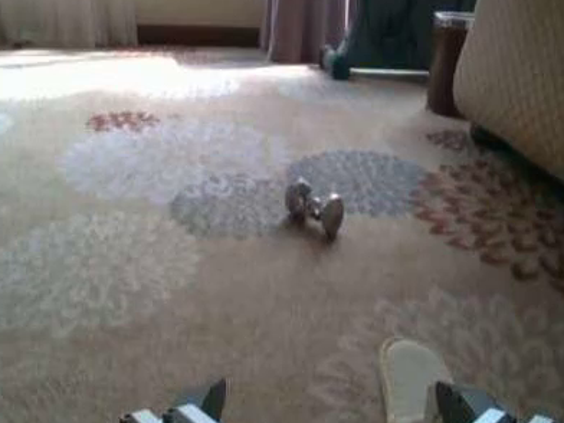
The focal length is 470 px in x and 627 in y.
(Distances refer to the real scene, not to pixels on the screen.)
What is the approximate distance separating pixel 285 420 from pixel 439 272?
0.359m

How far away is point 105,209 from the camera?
906mm

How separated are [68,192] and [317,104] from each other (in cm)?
91.4

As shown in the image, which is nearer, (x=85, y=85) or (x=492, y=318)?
(x=492, y=318)

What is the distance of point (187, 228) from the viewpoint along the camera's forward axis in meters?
0.840

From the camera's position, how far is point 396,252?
77.5 centimetres

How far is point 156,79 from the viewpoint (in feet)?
6.406

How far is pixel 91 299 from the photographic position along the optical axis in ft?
2.157

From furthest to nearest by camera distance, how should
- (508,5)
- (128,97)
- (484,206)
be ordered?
(128,97) → (508,5) → (484,206)

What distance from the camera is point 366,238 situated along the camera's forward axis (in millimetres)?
821

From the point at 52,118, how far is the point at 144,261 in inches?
34.51

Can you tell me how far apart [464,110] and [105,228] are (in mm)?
999

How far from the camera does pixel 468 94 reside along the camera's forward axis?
1298 mm

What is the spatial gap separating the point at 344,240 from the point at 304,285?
5.98 inches

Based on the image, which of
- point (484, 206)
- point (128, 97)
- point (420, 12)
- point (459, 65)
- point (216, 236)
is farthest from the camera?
point (420, 12)

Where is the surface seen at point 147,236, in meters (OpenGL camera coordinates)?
(-0.229, -0.033, -0.811)

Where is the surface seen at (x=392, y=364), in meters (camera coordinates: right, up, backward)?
(0.132, -0.138, -0.549)

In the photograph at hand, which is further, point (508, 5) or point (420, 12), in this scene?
point (420, 12)

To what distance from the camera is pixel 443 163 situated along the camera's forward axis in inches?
45.89

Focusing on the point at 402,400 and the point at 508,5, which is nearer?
the point at 402,400

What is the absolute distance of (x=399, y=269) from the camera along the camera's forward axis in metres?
0.734

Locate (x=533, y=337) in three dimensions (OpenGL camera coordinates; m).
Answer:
(0.331, -0.124, -0.593)

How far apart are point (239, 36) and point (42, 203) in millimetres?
2166
